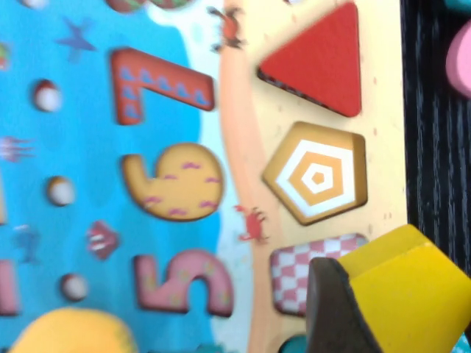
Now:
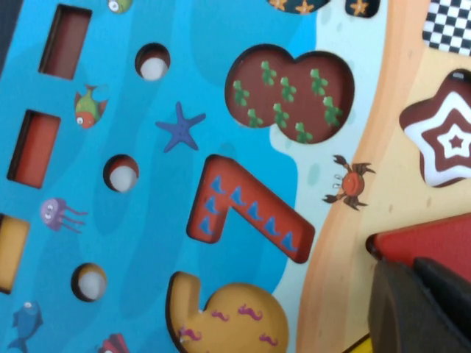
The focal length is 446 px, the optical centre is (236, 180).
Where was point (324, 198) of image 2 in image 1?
[212, 49]
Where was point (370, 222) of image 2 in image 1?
[254, 54]
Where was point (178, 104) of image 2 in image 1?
[64, 17]
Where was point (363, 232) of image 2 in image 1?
[251, 65]
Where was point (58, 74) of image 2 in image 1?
out of view
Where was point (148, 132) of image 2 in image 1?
[50, 51]
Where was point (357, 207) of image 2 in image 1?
[240, 46]
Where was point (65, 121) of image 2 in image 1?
out of view
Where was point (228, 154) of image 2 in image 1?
[122, 43]
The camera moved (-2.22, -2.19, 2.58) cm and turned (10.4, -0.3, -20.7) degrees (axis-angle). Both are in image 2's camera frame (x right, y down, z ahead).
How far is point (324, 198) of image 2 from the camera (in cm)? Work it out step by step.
In image 1: (212, 49)
Lens distortion: small
With the camera's turn undone = (212, 49) rotated by (-10.4, 0.3, 20.7) degrees = (247, 132)
Disparity in x = 247 - 324 = -77 px
Pixels from centre = 247 - 236 = 11 px
Depth = (focal length × move right - pixels from centre × move ahead) / disparity = (446 × (-2.22) - 11 × 2.58) / (-77) = (-990.12 - 28.38) / (-77) = -1018.5 / (-77) = 13.2 cm
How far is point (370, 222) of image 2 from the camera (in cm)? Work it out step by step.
In image 1: (254, 54)
Lens distortion: small
With the camera's turn undone = (254, 54) rotated by (-10.4, 0.3, 20.7) degrees = (284, 151)
Disparity in x = 284 - 370 = -86 px
Pixels from centre = 284 - 236 = 48 px
Depth = (focal length × move right - pixels from centre × move ahead) / disparity = (446 × (-2.22) - 48 × 2.58) / (-86) = (-990.12 - 123.84) / (-86) = -1113.96 / (-86) = 13.0 cm
